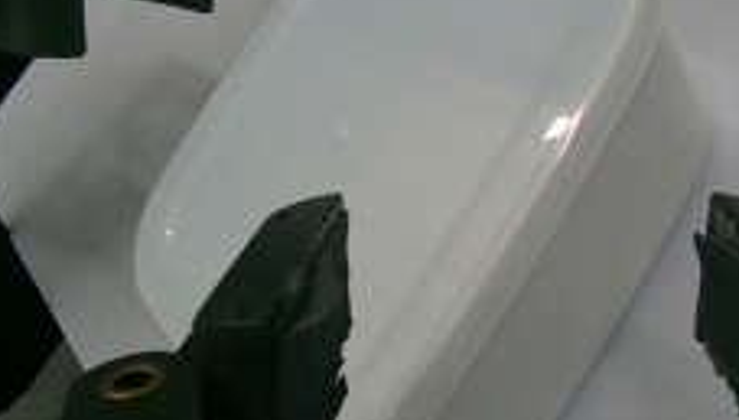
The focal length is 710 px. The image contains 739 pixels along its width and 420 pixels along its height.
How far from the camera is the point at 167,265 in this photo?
18.2cm

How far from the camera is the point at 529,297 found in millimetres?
160

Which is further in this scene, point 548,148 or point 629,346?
point 629,346

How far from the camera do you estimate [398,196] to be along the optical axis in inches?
5.49

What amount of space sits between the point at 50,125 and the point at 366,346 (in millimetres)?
353

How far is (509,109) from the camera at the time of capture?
5.05 inches

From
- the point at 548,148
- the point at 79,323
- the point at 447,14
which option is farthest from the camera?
the point at 79,323

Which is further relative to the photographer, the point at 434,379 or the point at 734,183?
the point at 734,183

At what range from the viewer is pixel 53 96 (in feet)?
1.44

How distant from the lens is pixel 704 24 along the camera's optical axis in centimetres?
18.2

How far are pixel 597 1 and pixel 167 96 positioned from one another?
0.884 feet

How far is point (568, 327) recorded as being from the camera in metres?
0.16

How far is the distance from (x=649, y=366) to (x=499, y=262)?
64 mm

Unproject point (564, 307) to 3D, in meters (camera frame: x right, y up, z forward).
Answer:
(0.046, -0.023, 0.163)

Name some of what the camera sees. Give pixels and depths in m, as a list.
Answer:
- box [428,161]: 0.137 m

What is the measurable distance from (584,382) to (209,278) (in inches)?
3.62

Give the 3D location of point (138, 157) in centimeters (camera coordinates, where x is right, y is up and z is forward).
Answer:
(-10.6, 2.4, 34.7)

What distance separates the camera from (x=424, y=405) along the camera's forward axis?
12.1cm
